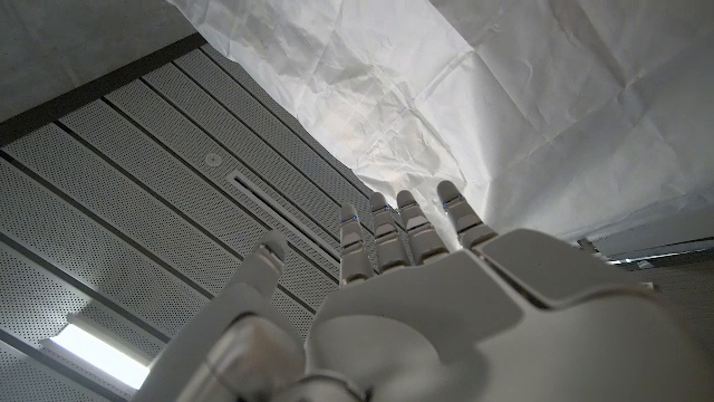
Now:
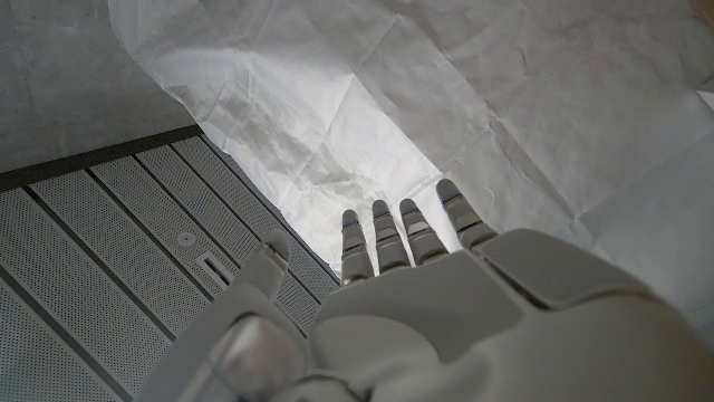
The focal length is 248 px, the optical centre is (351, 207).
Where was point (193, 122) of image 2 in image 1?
[191, 28]
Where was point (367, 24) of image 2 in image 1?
out of view
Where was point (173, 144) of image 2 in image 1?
[176, 61]
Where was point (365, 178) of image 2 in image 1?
[384, 68]
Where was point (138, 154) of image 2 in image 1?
[146, 77]
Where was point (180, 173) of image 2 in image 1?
[190, 93]
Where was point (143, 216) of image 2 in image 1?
[168, 140]
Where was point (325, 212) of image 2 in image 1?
[343, 115]
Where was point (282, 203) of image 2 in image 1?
[298, 110]
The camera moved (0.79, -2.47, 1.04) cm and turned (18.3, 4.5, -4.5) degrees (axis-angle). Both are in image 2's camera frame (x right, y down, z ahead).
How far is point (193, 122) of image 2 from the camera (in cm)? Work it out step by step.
Match in image 1: (191, 28)
Lens distortion: small, but non-square pixels can throw off triangulation
Depth ≈ 165.8 cm
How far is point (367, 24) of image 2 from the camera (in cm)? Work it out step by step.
Match in image 1: out of view, so can't triangulate
Depth ≈ 45.1 cm
